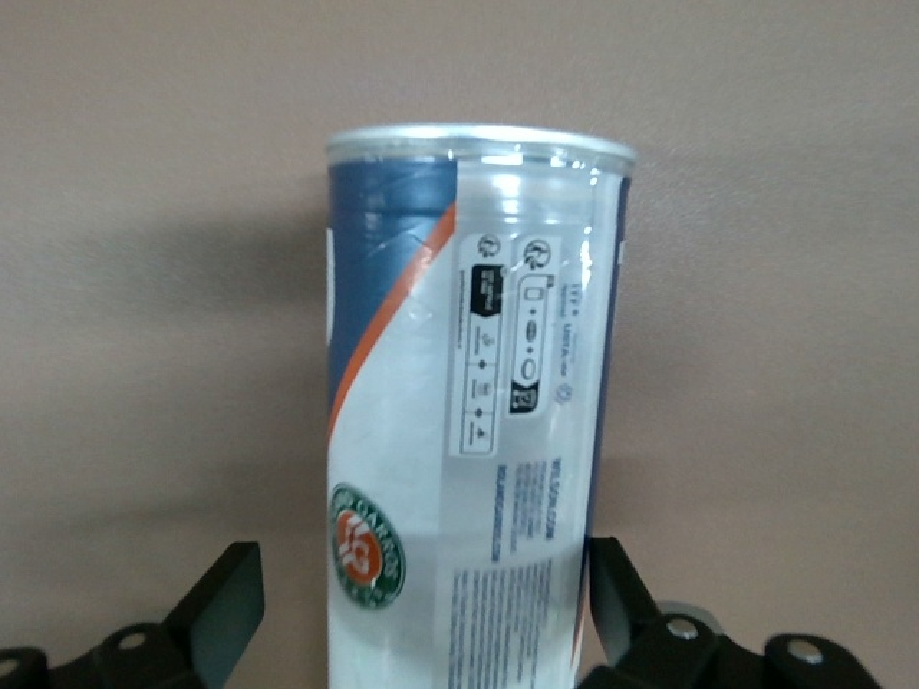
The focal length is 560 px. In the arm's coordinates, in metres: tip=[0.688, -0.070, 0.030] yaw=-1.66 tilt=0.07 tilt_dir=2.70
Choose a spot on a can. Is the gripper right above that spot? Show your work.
Can: pixel (467, 402)
Going straight down, the gripper lands at: (426, 548)
Error right in the picture ≈ 0.013 m
Error up in the picture ≈ 0.056 m
Picture right, in the arm's axes = (cos(yaw), sin(yaw)) = (cos(-1.66), sin(-1.66)) = (-0.089, -0.996)
Picture up, in the arm's axes = (-sin(yaw), cos(yaw)) = (0.996, -0.089)
Move = error right × picture right + error up × picture up = 0.013 × (-0.089, -0.996) + 0.056 × (0.996, -0.089) = (0.055, -0.018) m
Target = tip + move = (0.688, -0.070) + (0.055, -0.018) = (0.743, -0.088) m
Distance to move = √(0.055² + (-0.018)²) = 0.058 m
Lined up (within 0.02 m)? 0.058 ≥ 0.02, so no
